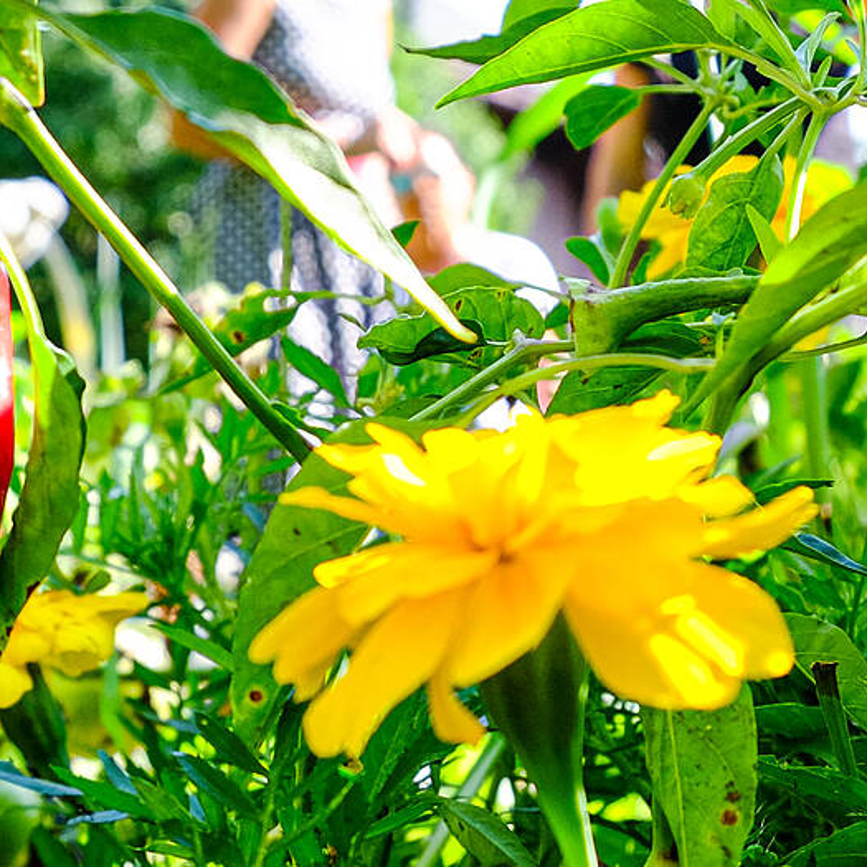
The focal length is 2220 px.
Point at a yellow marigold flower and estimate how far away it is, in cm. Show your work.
Location: (534, 567)
Edge pixels: (248, 649), (813, 516)
Apparent span = sqrt((813 - 248)^2 + (649 - 516)^2) = 580 px
Actual span: about 7.1 cm
Distance from the camera = focal length * actual span / apparent span = 2220 * 7.1 / 580 = 27.2 cm
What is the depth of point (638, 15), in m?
0.32
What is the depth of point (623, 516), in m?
0.27
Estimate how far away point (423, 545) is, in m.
0.28
